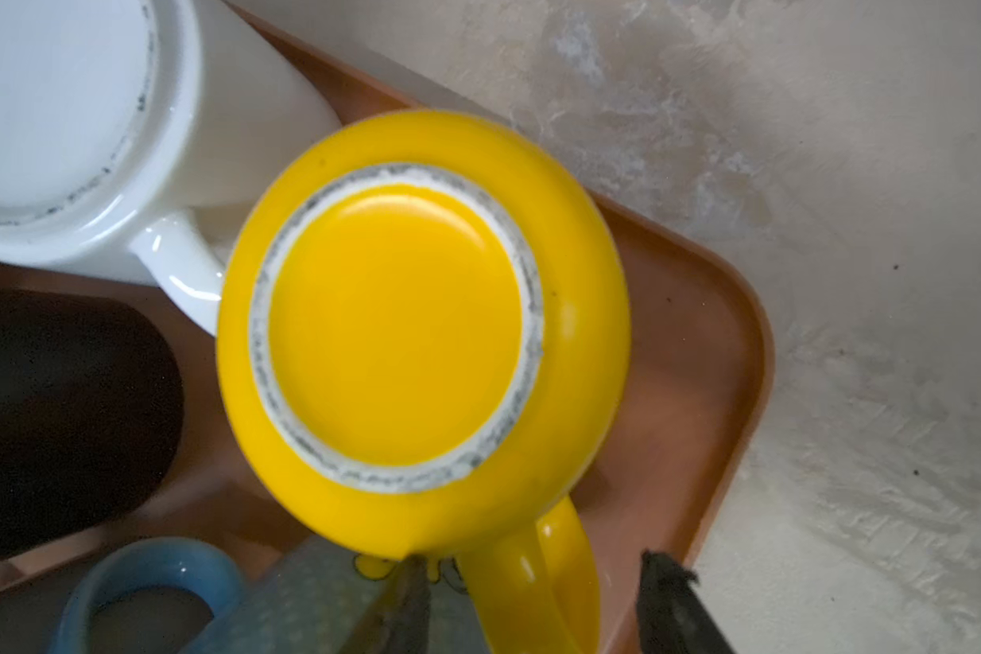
In this image, the closer of the upside-down yellow mug at (396,328) and the shallow orange-brown tray at (706,346) to the gripper's fingertips is the upside-down yellow mug.
Horizontally, the smooth white mug at (21,73) falls on this side of the gripper in the photo: left
Gripper direction (vertical, image) to get closer to the smooth white mug at (21,73): up.
